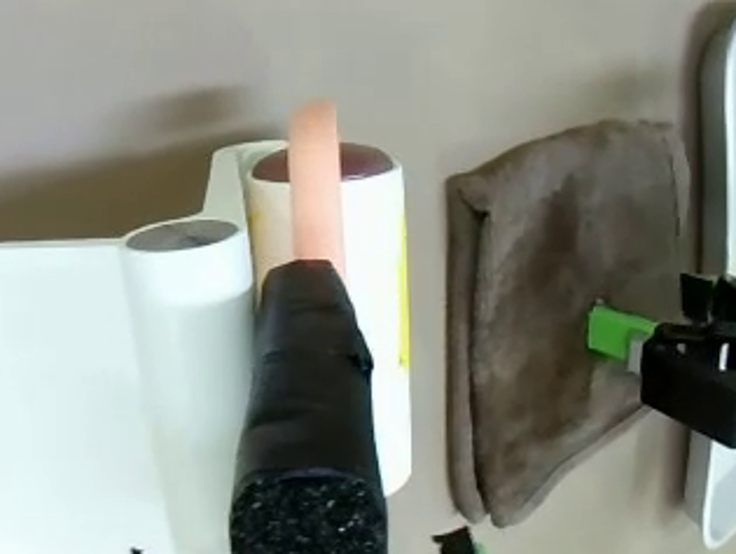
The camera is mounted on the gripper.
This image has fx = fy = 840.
- Depth order question: does pixel <512, 85> come after pixel <234, 61> going away from the camera? True or false?
- true
- I'd like the distance from the camera to pixel <45, 426>.
- 187 millimetres
- Compute the depth of pixel <22, 265> in camera coordinates.
- 176 millimetres
- Does the camera see pixel <339, 475> from a shorter distance than pixel <8, 375>? True or false?
- true
- From the viewpoint of this shot, is pixel <89, 487> under 400 millimetres away? True or false?
- true
- what is distance between pixel <89, 487> and pixel <8, 375>
- 34 millimetres
